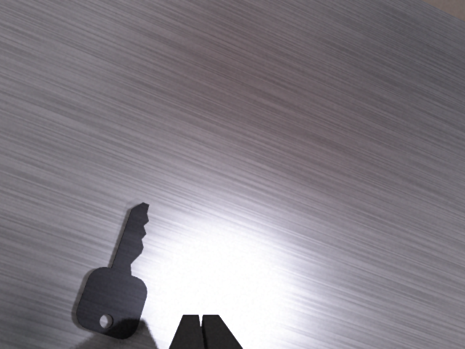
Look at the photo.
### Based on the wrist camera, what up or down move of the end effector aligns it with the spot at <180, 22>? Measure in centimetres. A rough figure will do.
7 centimetres up

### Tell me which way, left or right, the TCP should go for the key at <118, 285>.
Left

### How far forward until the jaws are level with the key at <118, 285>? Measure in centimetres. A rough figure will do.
2 centimetres

